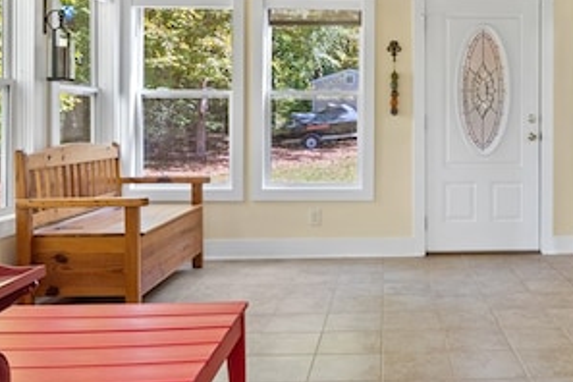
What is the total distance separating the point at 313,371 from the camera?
8.92ft

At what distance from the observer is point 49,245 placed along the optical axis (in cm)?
361

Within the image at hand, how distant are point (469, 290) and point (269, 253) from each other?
1724 mm

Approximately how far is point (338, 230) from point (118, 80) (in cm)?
204

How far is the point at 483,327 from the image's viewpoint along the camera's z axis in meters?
3.04

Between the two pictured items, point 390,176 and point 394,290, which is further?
point 390,176

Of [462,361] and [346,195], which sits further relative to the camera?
[346,195]

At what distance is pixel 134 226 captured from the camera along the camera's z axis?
3.51 meters

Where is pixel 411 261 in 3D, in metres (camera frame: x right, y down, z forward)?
(0.98, 0.54, 4.51)

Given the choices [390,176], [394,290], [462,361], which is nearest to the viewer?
[462,361]

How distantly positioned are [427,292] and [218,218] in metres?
1.86

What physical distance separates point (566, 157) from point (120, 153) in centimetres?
346

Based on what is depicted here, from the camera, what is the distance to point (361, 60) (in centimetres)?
454

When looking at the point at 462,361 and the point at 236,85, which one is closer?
the point at 462,361

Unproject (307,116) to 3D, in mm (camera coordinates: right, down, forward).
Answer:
(185, -601, 4732)

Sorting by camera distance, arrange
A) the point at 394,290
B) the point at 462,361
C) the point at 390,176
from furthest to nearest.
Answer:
the point at 390,176
the point at 394,290
the point at 462,361

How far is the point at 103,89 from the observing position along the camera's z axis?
4737 mm

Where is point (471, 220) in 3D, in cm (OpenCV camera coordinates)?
(149, 25, 457)

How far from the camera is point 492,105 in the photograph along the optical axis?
14.5ft

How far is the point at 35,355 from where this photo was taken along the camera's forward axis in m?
2.01

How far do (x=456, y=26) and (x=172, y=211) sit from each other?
8.29 feet

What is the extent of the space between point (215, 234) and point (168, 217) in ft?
2.65

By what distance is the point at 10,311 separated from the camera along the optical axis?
8.21 feet
